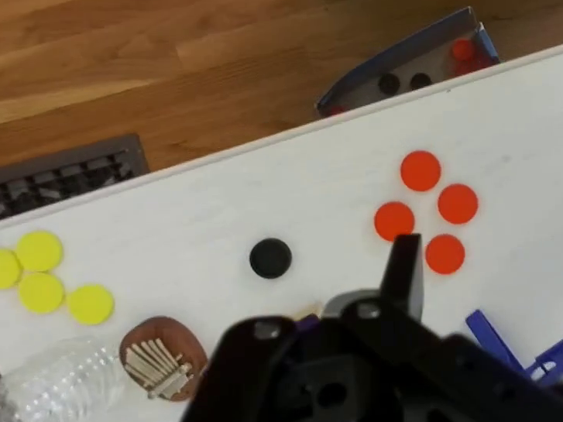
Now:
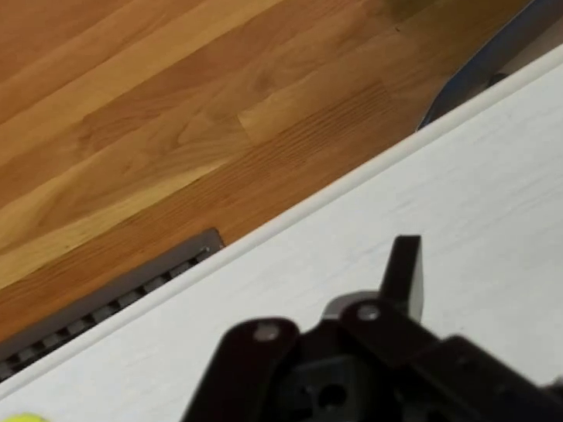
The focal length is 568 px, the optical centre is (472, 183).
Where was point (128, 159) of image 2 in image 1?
[67, 58]
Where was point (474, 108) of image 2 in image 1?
[326, 124]
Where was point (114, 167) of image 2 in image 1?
[52, 61]
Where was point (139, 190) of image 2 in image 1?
[73, 86]
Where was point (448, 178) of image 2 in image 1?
[305, 156]
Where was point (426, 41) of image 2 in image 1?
[348, 24]
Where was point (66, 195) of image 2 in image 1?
[1, 75]
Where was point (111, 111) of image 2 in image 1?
[59, 12]
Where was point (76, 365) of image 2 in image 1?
[80, 210]
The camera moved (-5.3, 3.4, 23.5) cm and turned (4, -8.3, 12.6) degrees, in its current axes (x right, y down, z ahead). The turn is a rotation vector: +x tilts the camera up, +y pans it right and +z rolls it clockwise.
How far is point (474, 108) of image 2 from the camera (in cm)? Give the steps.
Same point in image 1: (326, 124)
Lens distortion: small
With the camera's turn undone = (326, 124) rotated by (-4, 8.3, -12.6) degrees = (406, 188)
Shift in y = 188 - 108 = 80 px
Pixels from centre = 188 - 183 = 5 px
Depth = (focal length × move down - pixels from centre × move ahead) / shift = (568 × 3.4 - 5 × 23.5) / 80 = (1931.2 - 117.5) / 80 = 1813.7 / 80 = 22.7 cm
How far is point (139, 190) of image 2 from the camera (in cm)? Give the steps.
Same point in image 1: (73, 86)
Lens distortion: small
With the camera's turn undone = (73, 86) rotated by (-4, 8.3, -12.6) degrees = (180, 205)
Shift in x = 180 - 139 = 41 px
Pixels from centre = 180 - 472 = -292 px
Depth = (focal length × move right - pixels from centre × move ahead) / shift = (568 × (-5.3) - (-292) × 23.5) / 41 = (-3010.4 - (-6862)) / 41 = 3851.6 / 41 = 93.9 cm
